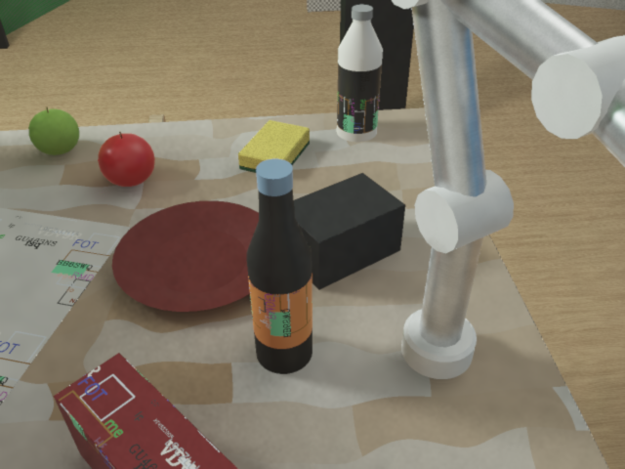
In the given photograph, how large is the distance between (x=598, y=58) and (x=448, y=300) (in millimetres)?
255

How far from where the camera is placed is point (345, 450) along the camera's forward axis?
555 millimetres

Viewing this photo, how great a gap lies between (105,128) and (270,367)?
23.06 inches

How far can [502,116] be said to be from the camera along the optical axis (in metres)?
2.644

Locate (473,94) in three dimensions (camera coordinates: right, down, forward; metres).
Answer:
(0.125, -0.109, 0.471)

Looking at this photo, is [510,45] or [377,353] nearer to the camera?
[510,45]

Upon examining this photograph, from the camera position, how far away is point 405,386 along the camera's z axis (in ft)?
2.000

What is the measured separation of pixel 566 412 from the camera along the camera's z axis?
58.5cm

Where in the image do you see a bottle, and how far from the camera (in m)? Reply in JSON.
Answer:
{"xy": [279, 275], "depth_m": 0.534}

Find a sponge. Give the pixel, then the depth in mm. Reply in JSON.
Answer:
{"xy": [274, 145], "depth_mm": 914}

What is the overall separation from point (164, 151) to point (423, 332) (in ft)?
1.766

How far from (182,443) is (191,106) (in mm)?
2425

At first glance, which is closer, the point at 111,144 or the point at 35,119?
the point at 111,144

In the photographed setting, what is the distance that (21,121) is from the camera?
263.7 cm

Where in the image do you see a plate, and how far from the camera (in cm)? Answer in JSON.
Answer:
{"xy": [187, 256], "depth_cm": 75.7}

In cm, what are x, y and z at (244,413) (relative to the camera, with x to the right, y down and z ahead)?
(-6.6, 17.3, 58.6)

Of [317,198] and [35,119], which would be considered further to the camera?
[35,119]

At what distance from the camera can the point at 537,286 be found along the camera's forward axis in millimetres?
1834

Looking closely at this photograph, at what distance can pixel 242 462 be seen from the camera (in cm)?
54.7

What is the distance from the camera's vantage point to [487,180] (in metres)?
0.508
